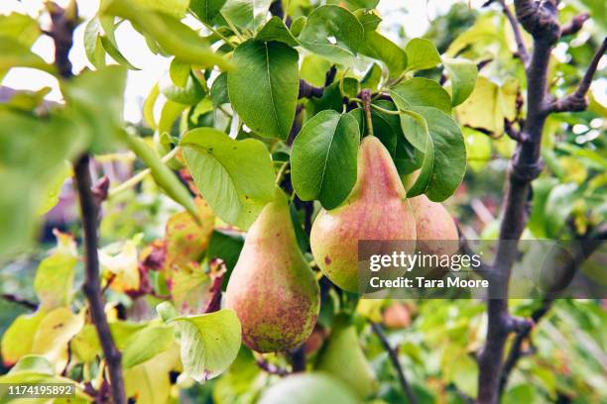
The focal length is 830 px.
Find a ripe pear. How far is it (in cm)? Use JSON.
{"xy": [274, 283], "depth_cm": 55.4}
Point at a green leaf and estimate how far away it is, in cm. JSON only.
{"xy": [265, 86], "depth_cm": 52.0}
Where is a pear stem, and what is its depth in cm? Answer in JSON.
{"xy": [367, 108], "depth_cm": 55.2}
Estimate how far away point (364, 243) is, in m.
0.52
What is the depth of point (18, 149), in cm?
35.3
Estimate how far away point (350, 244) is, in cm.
51.6
